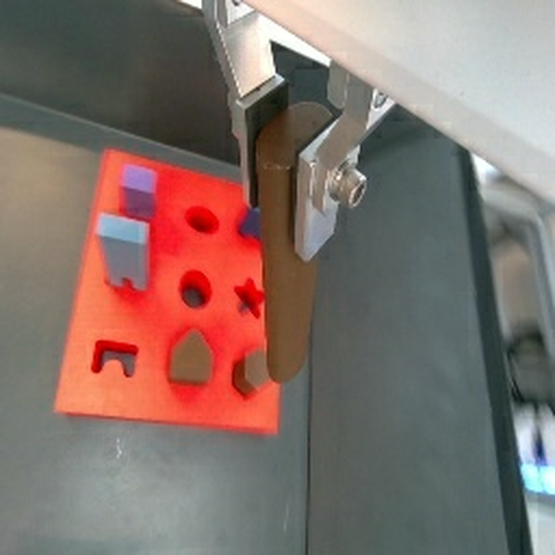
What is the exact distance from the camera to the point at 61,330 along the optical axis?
386mm

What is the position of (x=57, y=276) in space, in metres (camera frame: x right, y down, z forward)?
(-0.254, -0.001, 0.398)

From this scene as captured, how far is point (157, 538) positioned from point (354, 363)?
275 mm

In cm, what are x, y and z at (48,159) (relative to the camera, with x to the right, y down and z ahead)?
(-28.4, -11.3, 42.8)

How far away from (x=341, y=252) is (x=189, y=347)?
25.3 cm

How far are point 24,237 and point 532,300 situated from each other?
3.073ft

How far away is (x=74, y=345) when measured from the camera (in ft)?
1.125

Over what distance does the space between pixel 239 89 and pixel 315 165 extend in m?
0.038

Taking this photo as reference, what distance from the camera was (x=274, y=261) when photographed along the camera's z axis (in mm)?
162

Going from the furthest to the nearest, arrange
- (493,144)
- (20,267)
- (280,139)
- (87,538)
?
(20,267) > (87,538) > (280,139) > (493,144)

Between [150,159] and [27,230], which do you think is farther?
[150,159]

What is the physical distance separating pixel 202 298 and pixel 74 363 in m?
0.152

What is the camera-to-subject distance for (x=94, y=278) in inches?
14.37

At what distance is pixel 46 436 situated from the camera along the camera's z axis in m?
0.357

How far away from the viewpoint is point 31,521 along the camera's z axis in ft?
1.104

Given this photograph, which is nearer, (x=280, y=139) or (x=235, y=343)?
(x=280, y=139)

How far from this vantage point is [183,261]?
0.401m

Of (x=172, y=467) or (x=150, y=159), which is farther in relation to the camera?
(x=150, y=159)

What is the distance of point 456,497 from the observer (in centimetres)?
34.2

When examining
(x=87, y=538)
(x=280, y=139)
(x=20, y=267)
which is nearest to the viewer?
(x=280, y=139)

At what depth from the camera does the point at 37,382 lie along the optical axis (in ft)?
1.202

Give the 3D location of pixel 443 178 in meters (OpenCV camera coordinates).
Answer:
(0.223, -0.096, 0.435)

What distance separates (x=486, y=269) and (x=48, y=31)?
0.545m
